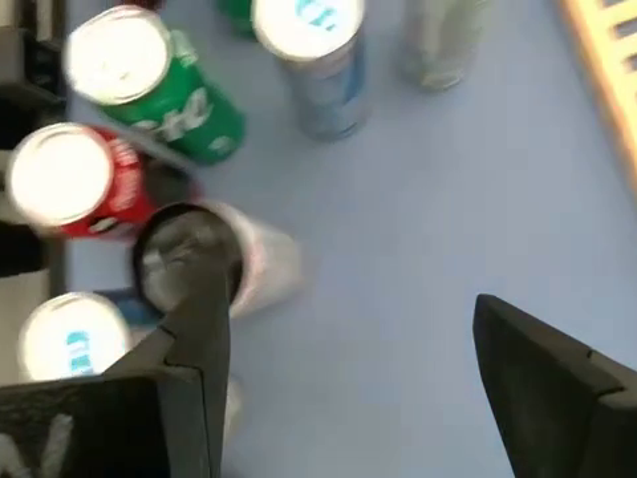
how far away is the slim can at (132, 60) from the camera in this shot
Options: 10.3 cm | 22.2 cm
22.2 cm
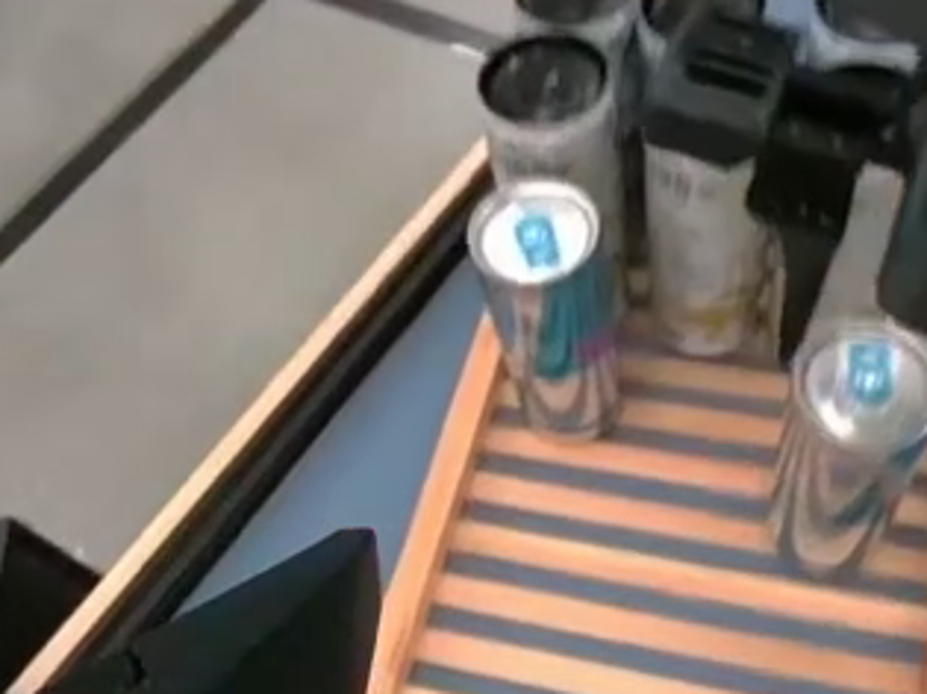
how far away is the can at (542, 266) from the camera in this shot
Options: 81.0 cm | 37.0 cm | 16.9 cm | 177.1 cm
37.0 cm
